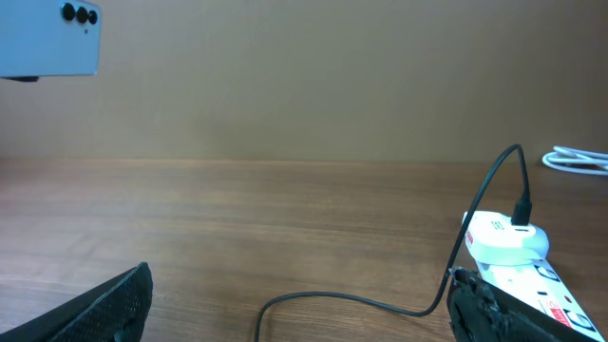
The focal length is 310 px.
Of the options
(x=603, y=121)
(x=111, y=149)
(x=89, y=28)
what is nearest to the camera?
(x=89, y=28)

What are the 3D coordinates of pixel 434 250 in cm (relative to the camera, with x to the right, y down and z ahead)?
(16.4, 9.8, 37.6)

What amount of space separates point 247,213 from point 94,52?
0.283 meters

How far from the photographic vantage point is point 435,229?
413mm

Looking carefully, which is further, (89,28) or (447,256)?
(447,256)

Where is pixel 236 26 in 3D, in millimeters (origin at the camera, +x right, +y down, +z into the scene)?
(-118, -261, 556)

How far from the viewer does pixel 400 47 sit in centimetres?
52.4

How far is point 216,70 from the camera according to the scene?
59.9 cm

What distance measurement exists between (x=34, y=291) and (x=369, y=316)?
38.4 centimetres

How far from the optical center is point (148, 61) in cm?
61.5

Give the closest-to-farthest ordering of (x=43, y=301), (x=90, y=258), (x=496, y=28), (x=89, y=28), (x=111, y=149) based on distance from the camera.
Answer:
(x=89, y=28) < (x=43, y=301) < (x=90, y=258) < (x=496, y=28) < (x=111, y=149)

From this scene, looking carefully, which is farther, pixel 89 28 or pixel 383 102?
pixel 383 102

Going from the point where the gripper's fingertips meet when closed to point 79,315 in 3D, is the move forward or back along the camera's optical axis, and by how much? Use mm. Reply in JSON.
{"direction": "back", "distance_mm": 30}

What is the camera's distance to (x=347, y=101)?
582 mm

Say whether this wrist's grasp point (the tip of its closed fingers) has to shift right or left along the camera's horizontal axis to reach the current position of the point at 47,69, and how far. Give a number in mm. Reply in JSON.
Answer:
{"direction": "left", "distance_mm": 223}

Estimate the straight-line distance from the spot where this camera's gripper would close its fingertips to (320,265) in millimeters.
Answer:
284

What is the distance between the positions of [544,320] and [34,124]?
98.0 cm

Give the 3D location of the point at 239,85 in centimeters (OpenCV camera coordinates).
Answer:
(-12.0, -16.7, 60.4)

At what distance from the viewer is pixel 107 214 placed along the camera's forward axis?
507 millimetres

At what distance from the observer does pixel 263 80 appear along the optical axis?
1.941ft

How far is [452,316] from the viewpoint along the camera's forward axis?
0.093m

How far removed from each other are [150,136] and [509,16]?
0.721 meters

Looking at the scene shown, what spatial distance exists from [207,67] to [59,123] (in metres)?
0.420

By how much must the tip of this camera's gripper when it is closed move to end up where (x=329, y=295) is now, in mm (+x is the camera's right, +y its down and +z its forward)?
(30, 98, 229)

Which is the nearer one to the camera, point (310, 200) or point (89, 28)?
point (89, 28)

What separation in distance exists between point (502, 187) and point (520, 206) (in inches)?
8.50

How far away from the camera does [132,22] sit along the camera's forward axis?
0.585 metres
